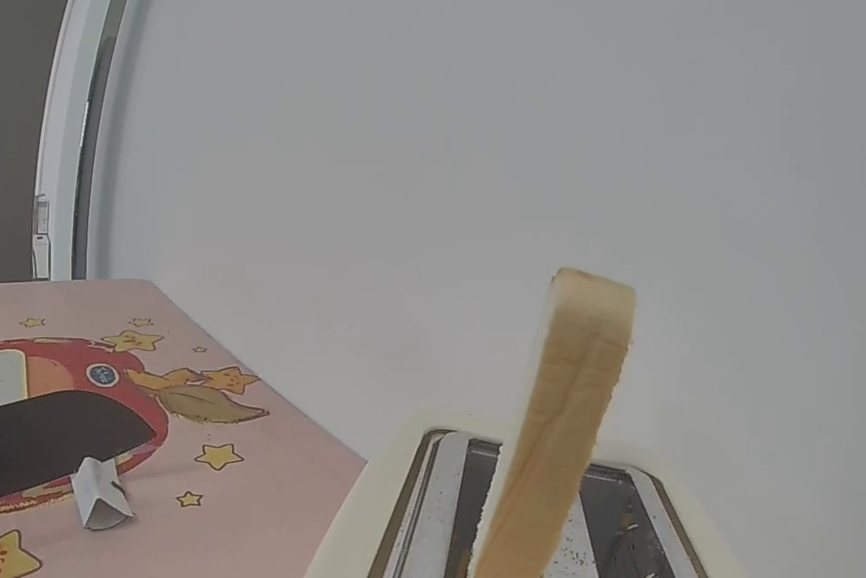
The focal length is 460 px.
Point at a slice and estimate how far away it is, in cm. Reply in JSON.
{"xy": [589, 315], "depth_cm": 6.4}
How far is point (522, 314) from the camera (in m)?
0.31
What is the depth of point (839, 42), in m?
0.19
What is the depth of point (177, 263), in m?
0.67
